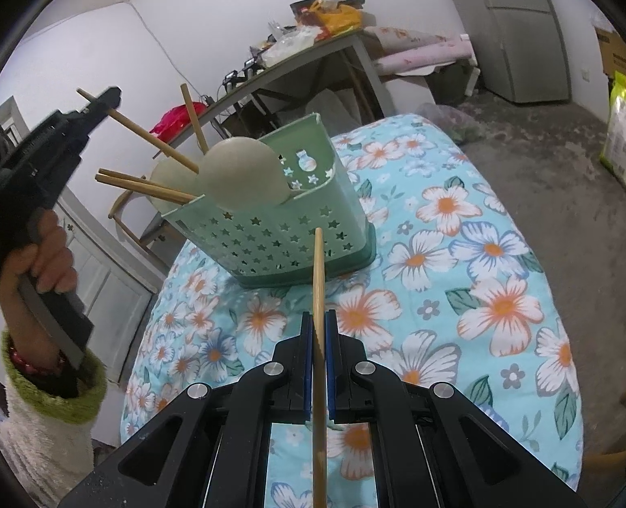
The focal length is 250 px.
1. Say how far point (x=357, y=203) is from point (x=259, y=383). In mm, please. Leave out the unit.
193
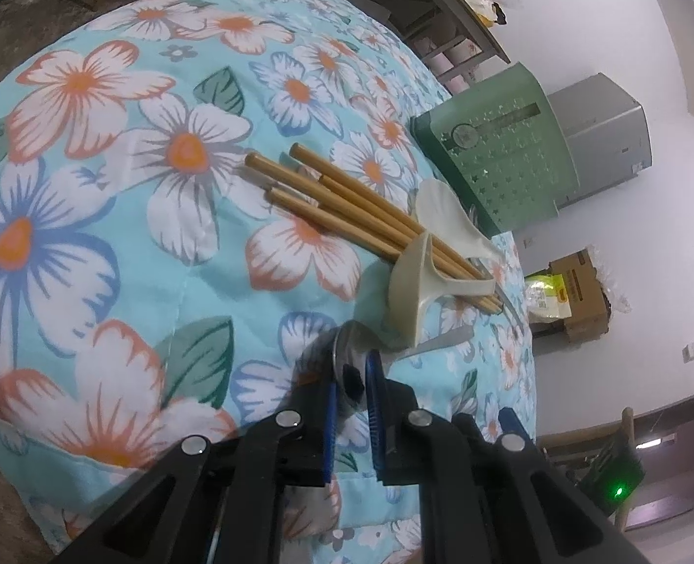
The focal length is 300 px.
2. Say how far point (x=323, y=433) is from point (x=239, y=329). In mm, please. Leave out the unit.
41
